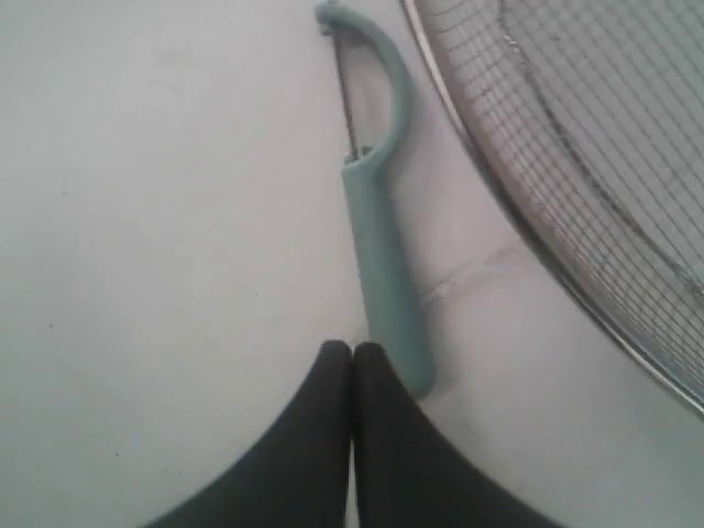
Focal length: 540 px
> Along the viewing direction, how far away is the peeler seen at x=380, y=220? Tell me briefly.
Somewhere near 218 mm.
> Depth reading at the basket seen at x=572, y=132? Tell me briefly.
I'd say 220 mm.
> What depth would a depth sensor at the camera report for pixel x=439, y=131? Tell me briefly.
224 mm.
> Pixel x=542, y=288 — depth? Tell me briefly.
Roughly 223 mm from the viewpoint.
